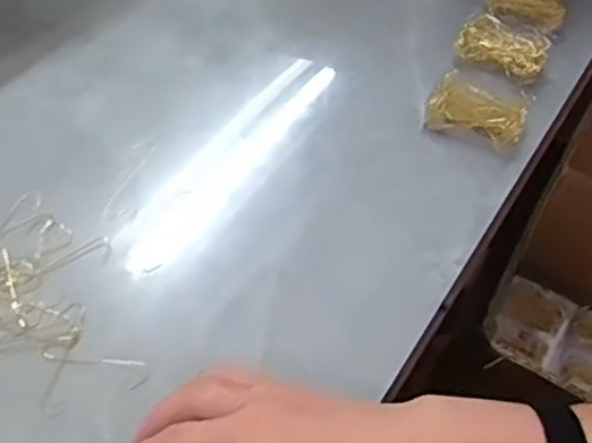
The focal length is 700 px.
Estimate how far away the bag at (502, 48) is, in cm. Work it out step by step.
Edges: (459, 33), (546, 61)
Real size ≈ 7.5 cm
Apparent size = √((546 - 459)² + (61 - 33)²) = 91 px
Depth = focal length · real size / apparent size = 700 · 7.5 / 91 = 57.7 cm
